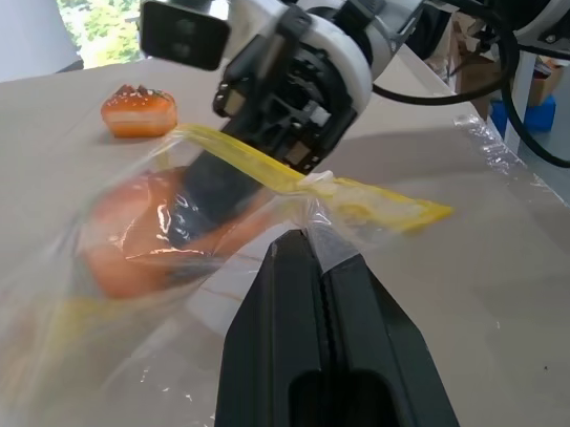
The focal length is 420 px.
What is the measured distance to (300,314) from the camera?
0.217 ft

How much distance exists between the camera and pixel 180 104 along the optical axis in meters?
0.456

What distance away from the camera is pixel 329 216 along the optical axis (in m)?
0.103

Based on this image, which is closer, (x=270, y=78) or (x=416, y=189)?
(x=270, y=78)

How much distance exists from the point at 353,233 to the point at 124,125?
352 millimetres

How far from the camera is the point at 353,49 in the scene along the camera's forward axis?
0.176 metres

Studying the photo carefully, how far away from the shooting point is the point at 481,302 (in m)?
0.179

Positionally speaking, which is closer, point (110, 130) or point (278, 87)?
point (278, 87)

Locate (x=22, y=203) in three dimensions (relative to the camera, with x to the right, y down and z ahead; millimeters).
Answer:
(-211, -8, 320)

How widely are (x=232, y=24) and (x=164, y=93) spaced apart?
0.229 meters

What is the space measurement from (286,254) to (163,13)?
0.436 ft

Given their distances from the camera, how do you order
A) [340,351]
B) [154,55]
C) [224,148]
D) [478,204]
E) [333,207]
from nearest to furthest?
[340,351] → [333,207] → [224,148] → [154,55] → [478,204]

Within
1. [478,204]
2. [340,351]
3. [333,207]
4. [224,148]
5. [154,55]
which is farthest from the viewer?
[478,204]

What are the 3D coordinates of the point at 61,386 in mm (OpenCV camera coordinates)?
(-94, 73, 168)

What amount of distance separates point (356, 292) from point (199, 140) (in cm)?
9.8

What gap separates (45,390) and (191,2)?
17.2cm

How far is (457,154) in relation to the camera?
0.925 feet

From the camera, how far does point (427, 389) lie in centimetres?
6.0

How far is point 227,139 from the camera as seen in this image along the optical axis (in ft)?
0.470

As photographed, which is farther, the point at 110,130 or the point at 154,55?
the point at 110,130

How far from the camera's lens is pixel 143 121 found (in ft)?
1.257

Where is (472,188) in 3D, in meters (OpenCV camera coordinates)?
(0.111, -0.015, 0.249)

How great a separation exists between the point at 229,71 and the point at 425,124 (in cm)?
19.7
